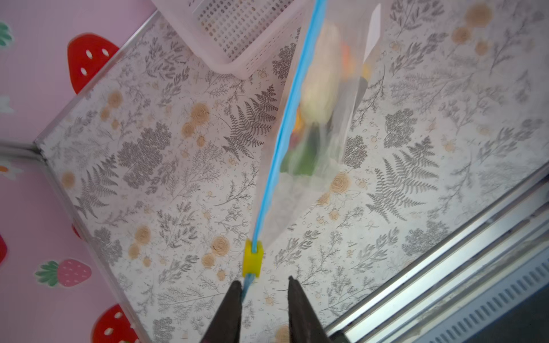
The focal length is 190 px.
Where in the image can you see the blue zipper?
(285, 127)

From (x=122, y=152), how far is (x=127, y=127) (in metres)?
0.055

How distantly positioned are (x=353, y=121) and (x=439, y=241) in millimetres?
244

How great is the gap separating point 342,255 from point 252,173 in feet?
0.736

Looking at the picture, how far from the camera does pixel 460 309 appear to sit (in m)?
0.320

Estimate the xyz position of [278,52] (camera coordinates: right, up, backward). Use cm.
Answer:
(2.4, 24.4, -39.2)

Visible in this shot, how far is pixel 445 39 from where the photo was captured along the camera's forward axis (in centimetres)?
34.1

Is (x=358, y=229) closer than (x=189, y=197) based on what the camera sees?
Yes

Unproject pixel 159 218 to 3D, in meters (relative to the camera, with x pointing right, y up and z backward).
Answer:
(-0.237, -0.079, -0.424)

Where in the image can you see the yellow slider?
(252, 258)

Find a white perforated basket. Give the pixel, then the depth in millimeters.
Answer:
(237,32), 402 millimeters

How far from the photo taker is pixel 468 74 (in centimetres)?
33.3

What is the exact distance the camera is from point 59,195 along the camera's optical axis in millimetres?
487

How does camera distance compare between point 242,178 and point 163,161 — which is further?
point 163,161

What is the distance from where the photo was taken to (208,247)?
0.402 metres

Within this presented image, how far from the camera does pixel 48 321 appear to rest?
14.06 inches

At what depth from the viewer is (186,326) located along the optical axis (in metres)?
0.404

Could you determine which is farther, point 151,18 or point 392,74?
point 151,18

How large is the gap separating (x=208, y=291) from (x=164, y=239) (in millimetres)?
142

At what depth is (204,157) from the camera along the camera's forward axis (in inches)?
16.16
